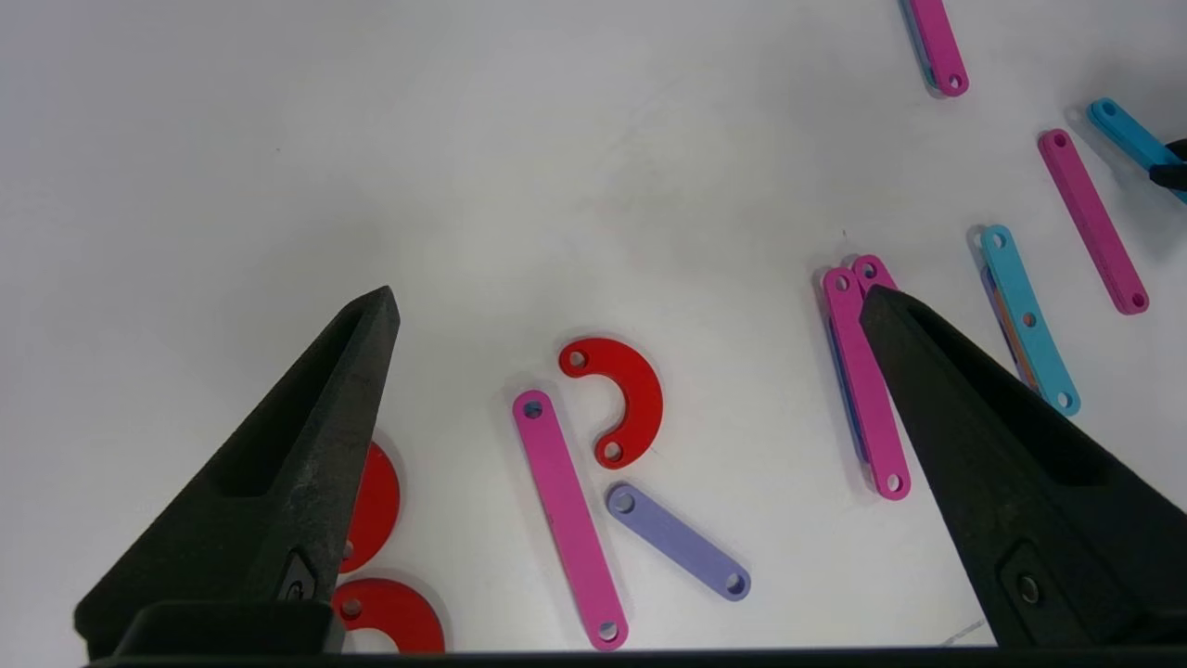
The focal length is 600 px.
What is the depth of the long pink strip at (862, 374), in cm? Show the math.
True size ≈ 12.9 cm
Edge pixels: (835, 269), (896, 499)
Size in pixels = sqrt((896 - 835)^2 + (499 - 269)^2) = 238 px
Depth = focal length * true size / size in pixels = 600 * 12.9 / 238 = 32.5 cm
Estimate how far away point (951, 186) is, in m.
0.368
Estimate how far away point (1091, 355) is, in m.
0.366
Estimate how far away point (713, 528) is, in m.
0.313
